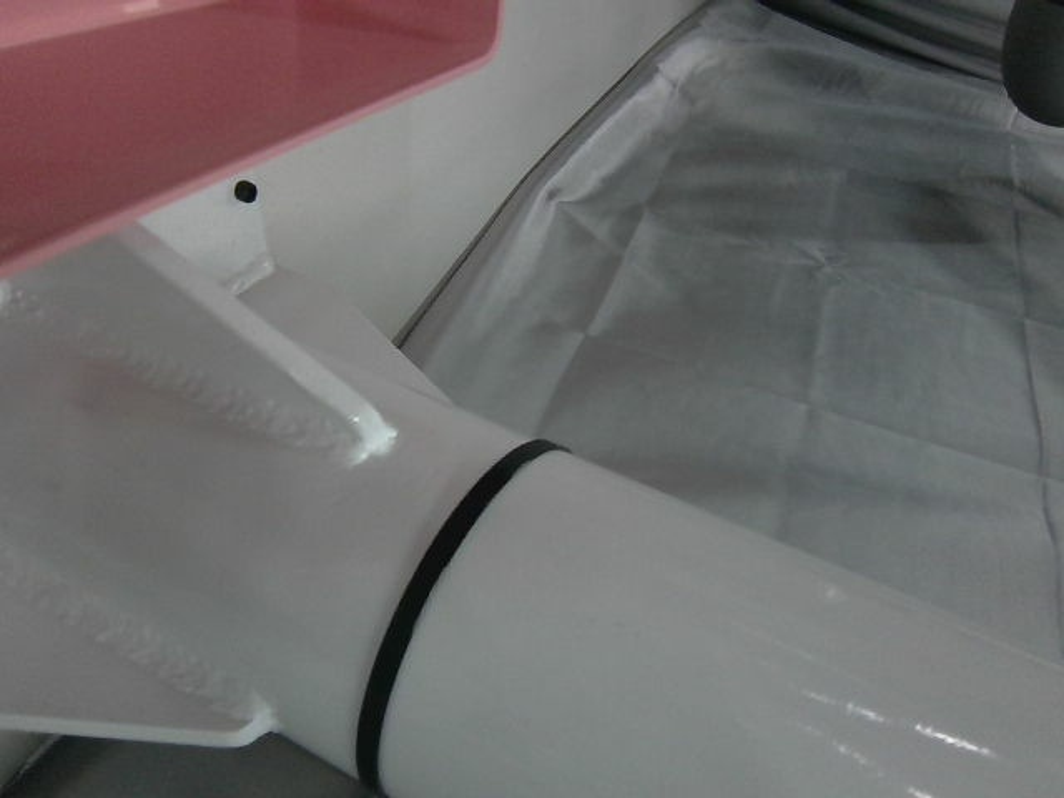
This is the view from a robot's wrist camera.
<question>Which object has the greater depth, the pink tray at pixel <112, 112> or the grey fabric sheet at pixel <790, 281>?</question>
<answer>The grey fabric sheet.</answer>
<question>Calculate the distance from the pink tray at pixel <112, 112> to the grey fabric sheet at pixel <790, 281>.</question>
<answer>Around 0.613 meters.</answer>
